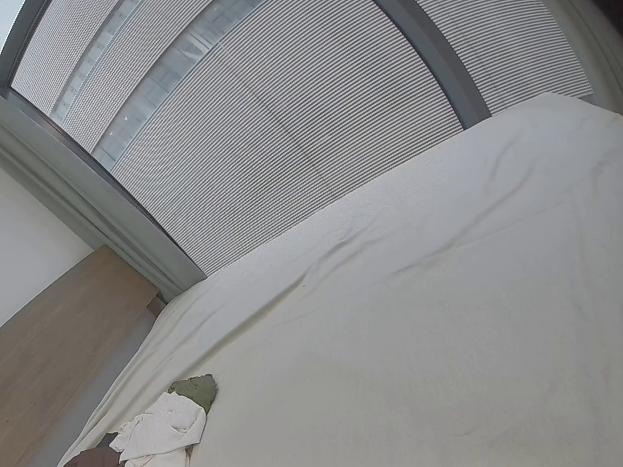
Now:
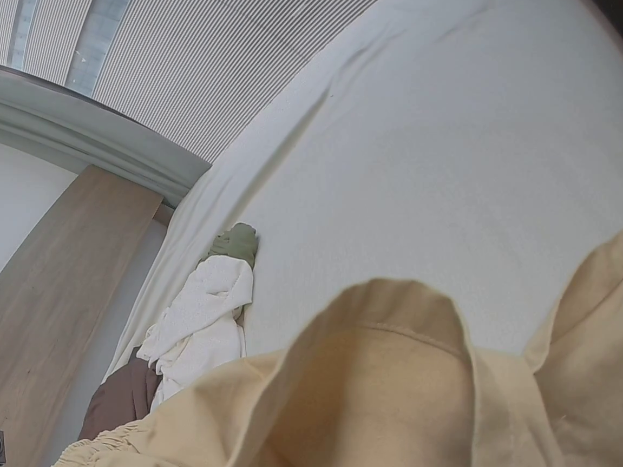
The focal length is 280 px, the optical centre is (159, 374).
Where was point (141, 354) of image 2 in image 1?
[114, 445]
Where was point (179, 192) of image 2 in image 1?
[172, 291]
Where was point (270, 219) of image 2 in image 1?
[229, 377]
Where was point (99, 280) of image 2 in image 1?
[86, 354]
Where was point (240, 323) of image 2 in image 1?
[188, 453]
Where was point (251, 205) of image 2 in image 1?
[220, 355]
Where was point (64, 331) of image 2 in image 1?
[46, 393]
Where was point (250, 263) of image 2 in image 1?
[206, 409]
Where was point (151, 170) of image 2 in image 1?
[154, 267]
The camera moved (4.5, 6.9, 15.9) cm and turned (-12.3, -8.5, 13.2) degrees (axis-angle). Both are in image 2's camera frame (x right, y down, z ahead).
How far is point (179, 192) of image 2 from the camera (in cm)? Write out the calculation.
In image 1: (172, 291)
Lens distortion: too large to triangulate
Depth by eye ≈ 112.7 cm
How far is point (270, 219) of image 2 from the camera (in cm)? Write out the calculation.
In image 1: (229, 377)
Lens distortion: too large to triangulate
Depth by eye ≈ 33.2 cm
